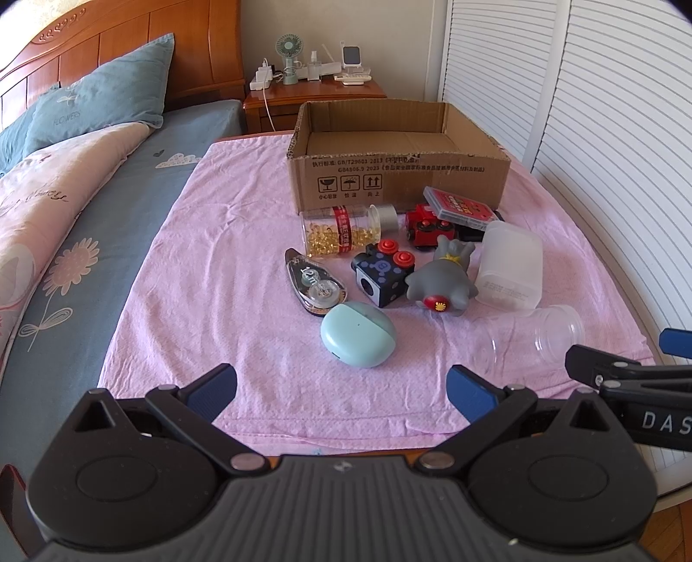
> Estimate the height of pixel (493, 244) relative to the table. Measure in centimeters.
around 3.7cm
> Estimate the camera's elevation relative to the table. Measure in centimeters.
around 22.1cm
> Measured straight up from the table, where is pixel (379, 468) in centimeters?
around 15.4cm
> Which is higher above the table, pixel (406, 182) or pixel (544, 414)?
pixel (544, 414)
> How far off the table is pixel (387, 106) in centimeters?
around 5.9cm
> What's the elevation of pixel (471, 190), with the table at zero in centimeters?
around 3.6cm
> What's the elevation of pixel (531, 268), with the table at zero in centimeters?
around 3.7cm
